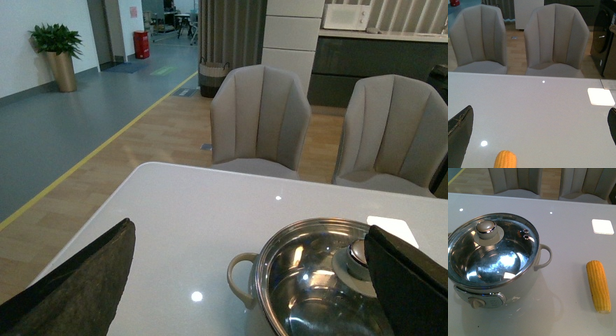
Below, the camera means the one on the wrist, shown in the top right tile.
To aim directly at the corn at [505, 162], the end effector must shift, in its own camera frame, down.
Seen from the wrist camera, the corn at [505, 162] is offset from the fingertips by 5.7 centimetres left.
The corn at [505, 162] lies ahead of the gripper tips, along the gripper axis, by 14.3 centimetres.
